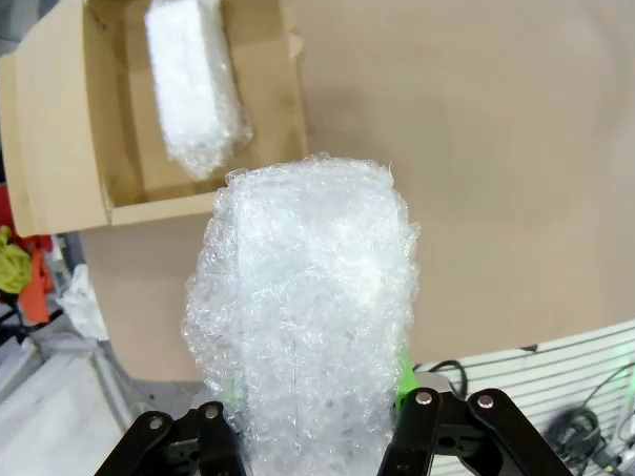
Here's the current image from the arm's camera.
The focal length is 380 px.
est. distance the box at x=50, y=127 to the surface at x=619, y=447 ... 1245 millimeters
est. distance the surface at x=264, y=401 to the surface at x=388, y=163 ... 314 millimeters
est. distance the surface at x=612, y=248 to the surface at x=311, y=152 ... 395 millimeters
est. distance the surface at x=271, y=7 to the surface at x=414, y=414 ... 381 millimeters
farther-by the surface at x=619, y=447 vs the box at x=50, y=127 ... 329 millimeters
greater camera distance (the surface at x=414, y=414, the surface at x=311, y=152) ... the surface at x=311, y=152
camera range to the surface at x=612, y=248 ... 387 millimeters
